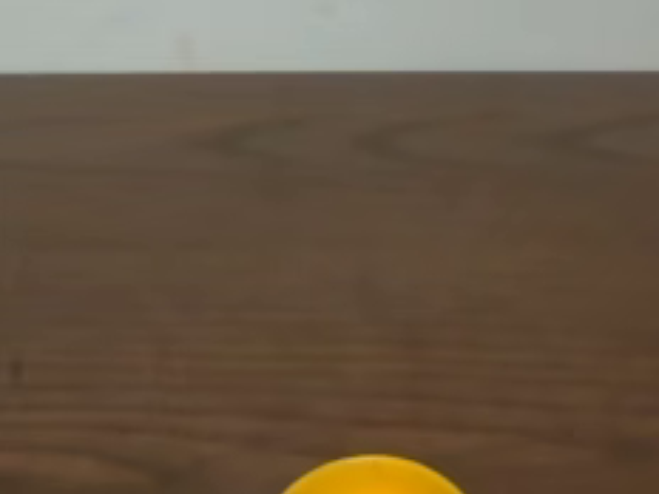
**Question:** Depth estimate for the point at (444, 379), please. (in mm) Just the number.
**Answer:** 355

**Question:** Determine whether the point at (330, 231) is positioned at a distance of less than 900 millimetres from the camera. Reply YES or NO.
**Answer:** YES

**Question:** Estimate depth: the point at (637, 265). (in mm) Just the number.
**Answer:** 419

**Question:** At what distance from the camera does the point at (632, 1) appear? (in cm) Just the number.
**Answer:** 59.7

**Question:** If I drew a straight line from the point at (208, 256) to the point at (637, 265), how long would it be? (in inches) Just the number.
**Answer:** 7.8

